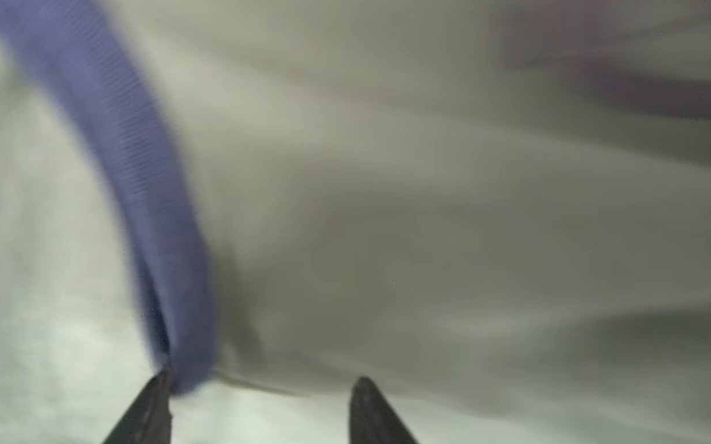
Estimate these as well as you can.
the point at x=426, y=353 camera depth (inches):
5.5
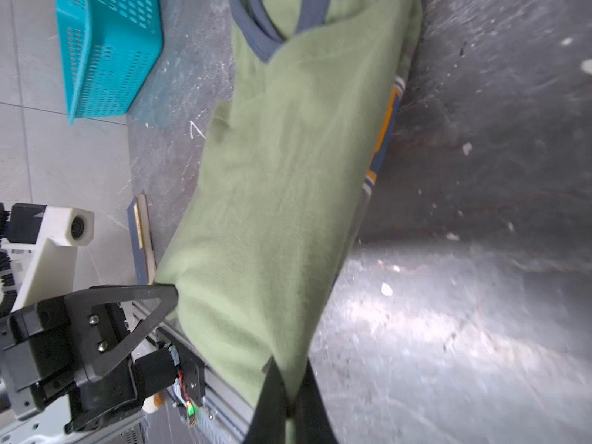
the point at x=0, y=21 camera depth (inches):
19.7
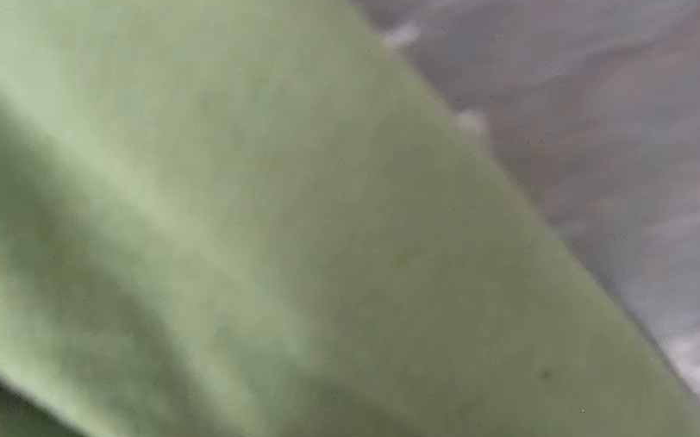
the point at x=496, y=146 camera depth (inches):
3.0
